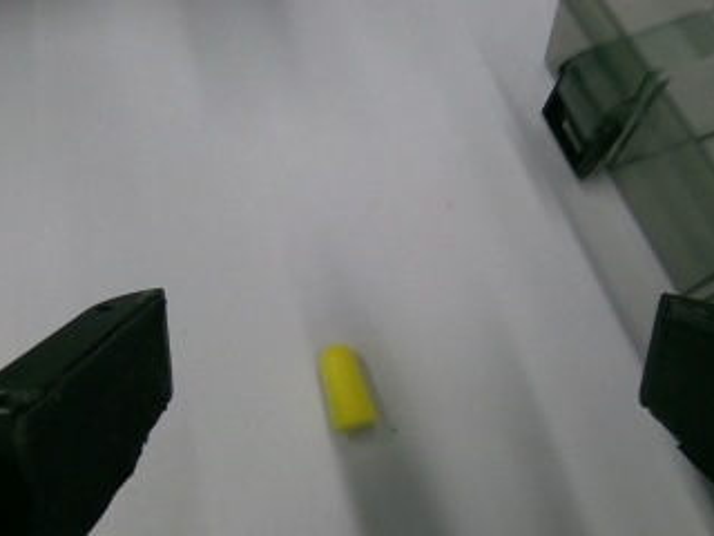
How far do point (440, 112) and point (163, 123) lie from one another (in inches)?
4.26

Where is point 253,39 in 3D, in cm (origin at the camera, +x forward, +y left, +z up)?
(20.0, 4.3, 9.5)

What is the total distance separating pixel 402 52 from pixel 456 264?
0.291 ft

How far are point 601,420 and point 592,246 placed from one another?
0.169ft

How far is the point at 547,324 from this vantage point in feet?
0.471

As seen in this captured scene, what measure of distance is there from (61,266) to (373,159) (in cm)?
12.1

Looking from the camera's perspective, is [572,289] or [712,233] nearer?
[712,233]

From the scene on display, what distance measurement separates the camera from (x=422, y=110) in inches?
6.90

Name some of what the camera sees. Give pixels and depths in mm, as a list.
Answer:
- yellow capsule [349,389]: 135 mm

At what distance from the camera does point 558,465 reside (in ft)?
0.429

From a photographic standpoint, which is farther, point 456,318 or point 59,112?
point 59,112

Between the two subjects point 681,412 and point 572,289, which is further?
point 572,289

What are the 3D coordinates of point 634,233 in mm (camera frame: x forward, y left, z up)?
(148, -85, 11)

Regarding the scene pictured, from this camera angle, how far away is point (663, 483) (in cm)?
12.5

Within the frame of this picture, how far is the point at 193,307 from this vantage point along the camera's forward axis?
16.4cm

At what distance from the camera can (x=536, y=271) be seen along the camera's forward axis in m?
0.149

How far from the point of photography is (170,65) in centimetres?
20.2

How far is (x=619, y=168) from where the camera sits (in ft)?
0.481
